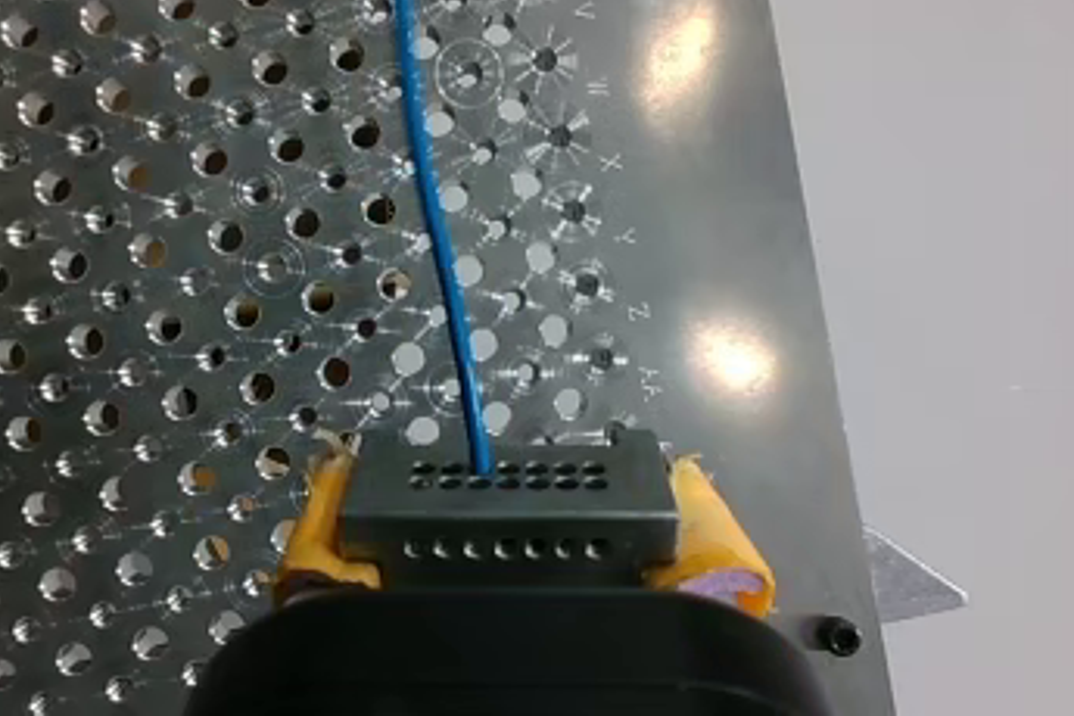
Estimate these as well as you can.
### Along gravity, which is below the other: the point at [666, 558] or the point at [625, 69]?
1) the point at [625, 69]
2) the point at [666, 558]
1

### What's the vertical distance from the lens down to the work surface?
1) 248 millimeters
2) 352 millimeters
1

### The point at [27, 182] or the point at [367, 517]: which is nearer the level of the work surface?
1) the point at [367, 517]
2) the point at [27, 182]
2

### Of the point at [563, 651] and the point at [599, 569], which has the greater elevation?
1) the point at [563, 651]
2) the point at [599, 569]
1

